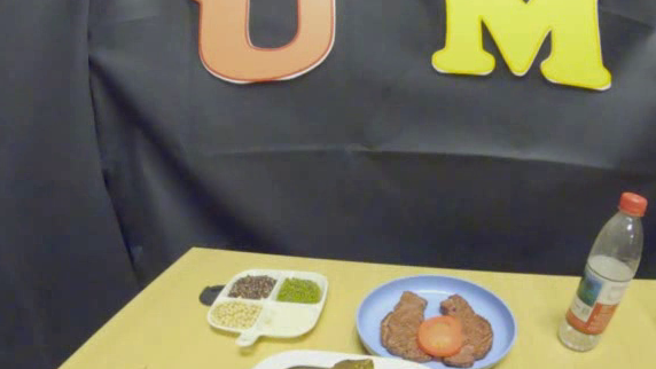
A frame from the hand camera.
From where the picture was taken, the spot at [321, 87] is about 69 centimetres away.
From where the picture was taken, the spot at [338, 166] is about 71 centimetres away.
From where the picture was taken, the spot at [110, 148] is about 74 centimetres away.
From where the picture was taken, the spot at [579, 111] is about 59 centimetres away.
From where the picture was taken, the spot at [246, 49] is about 69 centimetres away.
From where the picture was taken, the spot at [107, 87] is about 71 centimetres away.
